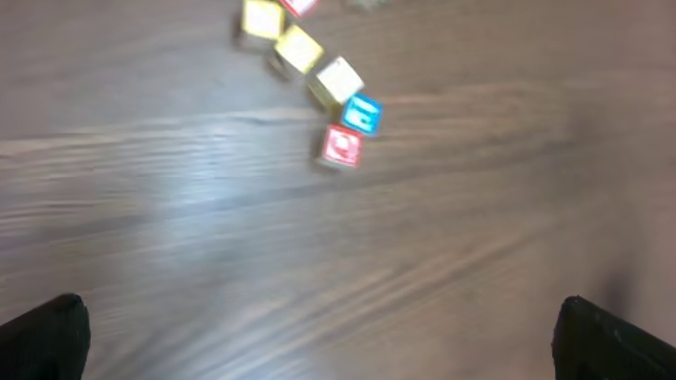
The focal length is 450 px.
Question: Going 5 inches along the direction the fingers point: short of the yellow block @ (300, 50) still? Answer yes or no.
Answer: yes

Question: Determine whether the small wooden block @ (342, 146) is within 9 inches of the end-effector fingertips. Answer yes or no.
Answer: no

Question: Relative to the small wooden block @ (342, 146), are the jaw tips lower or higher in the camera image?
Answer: lower

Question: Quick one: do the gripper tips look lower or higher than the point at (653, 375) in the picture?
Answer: higher

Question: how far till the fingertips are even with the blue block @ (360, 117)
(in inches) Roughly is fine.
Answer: 12 inches

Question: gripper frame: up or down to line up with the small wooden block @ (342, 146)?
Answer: down

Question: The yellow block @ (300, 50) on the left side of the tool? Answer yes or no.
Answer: yes

